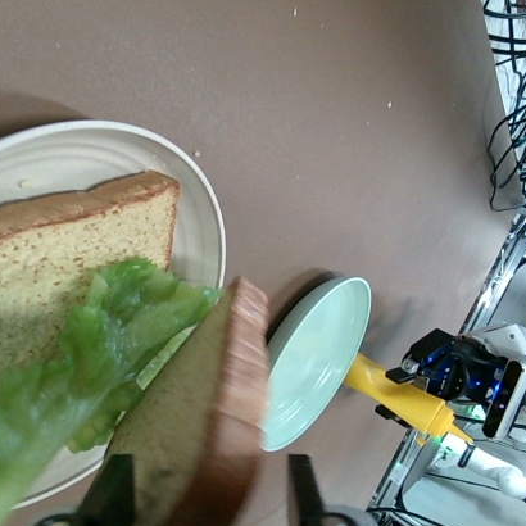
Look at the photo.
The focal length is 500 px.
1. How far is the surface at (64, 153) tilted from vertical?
About 50 deg.
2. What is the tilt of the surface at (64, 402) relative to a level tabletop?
About 25 deg.
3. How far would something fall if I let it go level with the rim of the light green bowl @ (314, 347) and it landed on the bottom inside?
About 0.8 inches.
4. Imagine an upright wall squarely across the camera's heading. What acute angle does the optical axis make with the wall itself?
About 60 deg.
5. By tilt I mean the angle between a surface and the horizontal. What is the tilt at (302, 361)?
About 1 deg.
